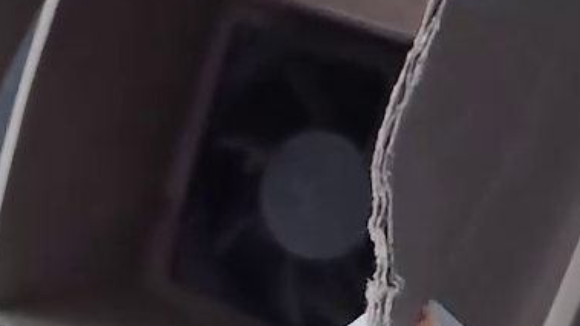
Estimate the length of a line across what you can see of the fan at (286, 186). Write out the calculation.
Actual span ≈ 10.0 cm
Edges: (261, 316), (317, 37)
Apparent span = √((317 − 261)² + (316 − 37)²) = 285 px
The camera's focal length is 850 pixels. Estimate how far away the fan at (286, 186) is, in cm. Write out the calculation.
Distance from the camera = focal length × actual span ÷ apparent span = 850 × 10.0 ÷ 285 = 29.8 cm
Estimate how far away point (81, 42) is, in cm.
24.3
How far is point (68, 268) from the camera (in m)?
0.278
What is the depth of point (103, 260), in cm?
29.4
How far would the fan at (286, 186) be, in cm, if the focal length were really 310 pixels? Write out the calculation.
Distance from the camera = focal length × actual span ÷ apparent span = 310 × 10.0 ÷ 285 = 10.9 cm
